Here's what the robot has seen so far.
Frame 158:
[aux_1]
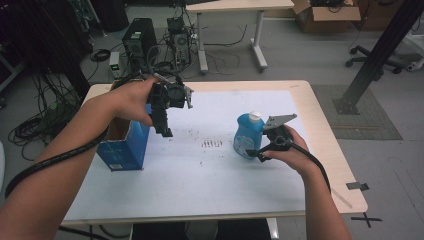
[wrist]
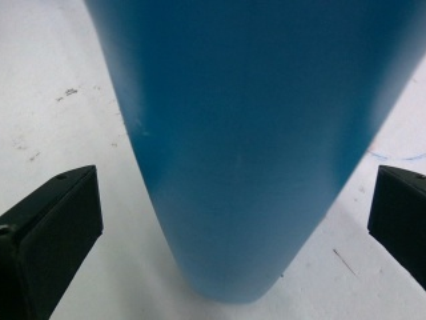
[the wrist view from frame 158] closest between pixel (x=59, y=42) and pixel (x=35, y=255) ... pixel (x=35, y=255)
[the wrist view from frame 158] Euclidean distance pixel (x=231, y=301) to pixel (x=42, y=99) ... 0.195 m
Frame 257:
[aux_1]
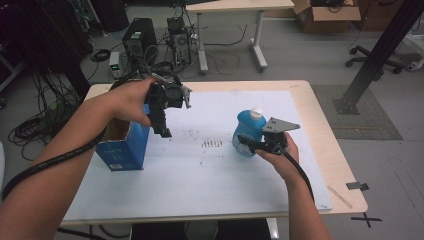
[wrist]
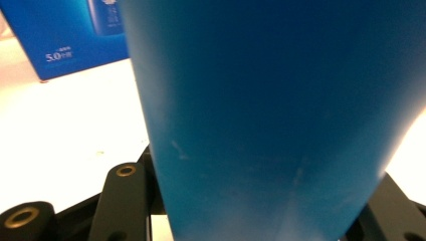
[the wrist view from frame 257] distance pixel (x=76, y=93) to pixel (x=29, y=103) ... 0.055 m
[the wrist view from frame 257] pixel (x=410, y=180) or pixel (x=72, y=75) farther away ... pixel (x=72, y=75)
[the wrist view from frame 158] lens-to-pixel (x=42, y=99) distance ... 0.216 m
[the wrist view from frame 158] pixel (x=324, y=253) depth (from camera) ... 0.153 m
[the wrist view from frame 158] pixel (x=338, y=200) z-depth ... 0.169 m
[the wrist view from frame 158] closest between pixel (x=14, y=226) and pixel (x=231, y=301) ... pixel (x=14, y=226)
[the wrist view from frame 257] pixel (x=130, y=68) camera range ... 0.357 m
